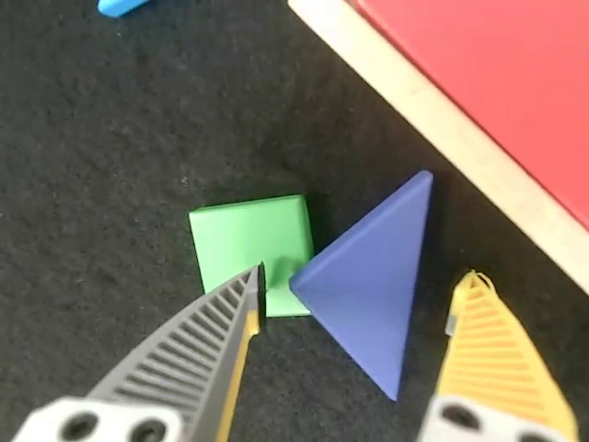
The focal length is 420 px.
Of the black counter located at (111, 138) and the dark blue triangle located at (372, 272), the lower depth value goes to the dark blue triangle.
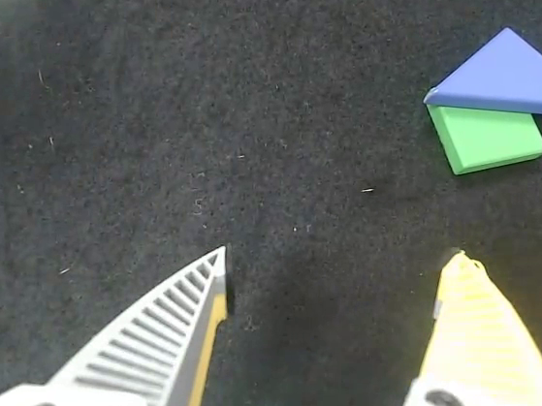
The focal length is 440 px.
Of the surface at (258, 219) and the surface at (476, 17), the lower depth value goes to the surface at (258, 219).
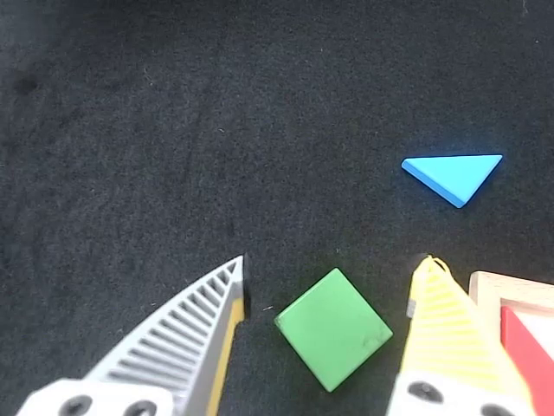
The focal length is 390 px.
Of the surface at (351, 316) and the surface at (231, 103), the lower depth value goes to the surface at (351, 316).
